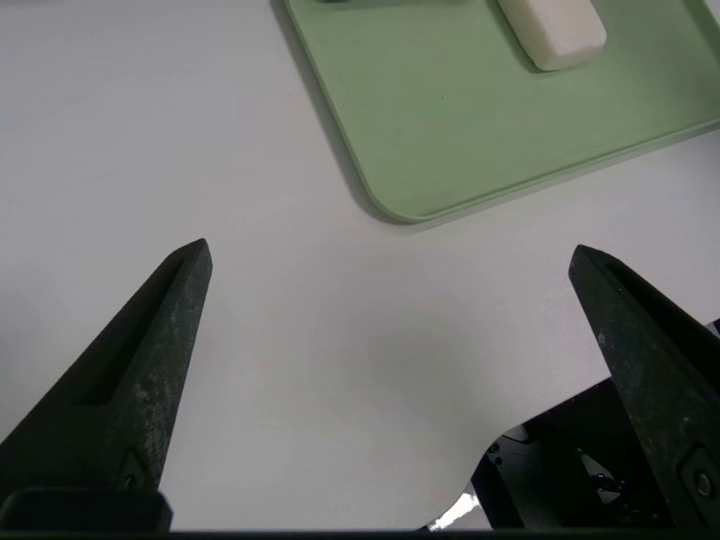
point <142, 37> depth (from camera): 31.5 cm
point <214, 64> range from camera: 32.2 cm
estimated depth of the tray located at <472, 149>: 35.1 cm
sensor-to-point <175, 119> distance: 30.6 cm
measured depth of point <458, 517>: 28.5 cm
